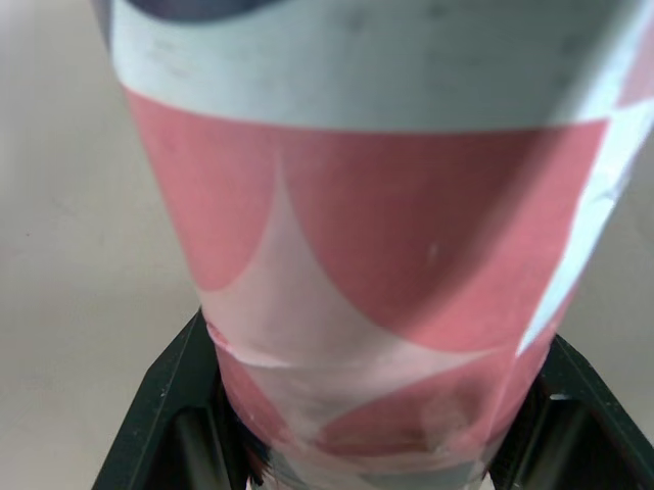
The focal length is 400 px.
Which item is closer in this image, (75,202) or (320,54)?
(320,54)

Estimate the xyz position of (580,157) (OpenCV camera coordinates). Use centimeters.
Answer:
(3.0, -1.0, 4.7)

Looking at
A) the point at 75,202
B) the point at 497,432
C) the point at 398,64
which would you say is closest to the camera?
the point at 398,64

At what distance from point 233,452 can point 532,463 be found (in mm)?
49

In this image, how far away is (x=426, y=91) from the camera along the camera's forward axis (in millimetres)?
40

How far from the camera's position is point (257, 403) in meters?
0.06

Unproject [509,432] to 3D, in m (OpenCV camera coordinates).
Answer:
(0.030, 0.031, 0.066)

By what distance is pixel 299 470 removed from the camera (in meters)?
0.06

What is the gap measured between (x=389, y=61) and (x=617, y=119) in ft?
0.10

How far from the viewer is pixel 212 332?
6.0 centimetres

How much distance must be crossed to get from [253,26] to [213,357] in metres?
0.05

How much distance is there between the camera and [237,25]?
0.131 feet

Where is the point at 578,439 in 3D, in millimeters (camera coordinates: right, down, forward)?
(38, 30, 60)

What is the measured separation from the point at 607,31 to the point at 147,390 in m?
0.07

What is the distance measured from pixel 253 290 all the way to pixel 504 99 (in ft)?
0.12

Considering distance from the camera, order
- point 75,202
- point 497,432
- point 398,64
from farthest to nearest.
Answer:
1. point 75,202
2. point 497,432
3. point 398,64

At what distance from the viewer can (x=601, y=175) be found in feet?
0.17

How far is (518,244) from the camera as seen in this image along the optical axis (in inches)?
1.97

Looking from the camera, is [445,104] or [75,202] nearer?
[445,104]

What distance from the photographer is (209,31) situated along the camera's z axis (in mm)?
41

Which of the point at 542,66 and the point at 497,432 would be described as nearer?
the point at 542,66

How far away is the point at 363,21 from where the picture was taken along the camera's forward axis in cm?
3.8

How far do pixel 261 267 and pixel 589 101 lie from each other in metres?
0.04
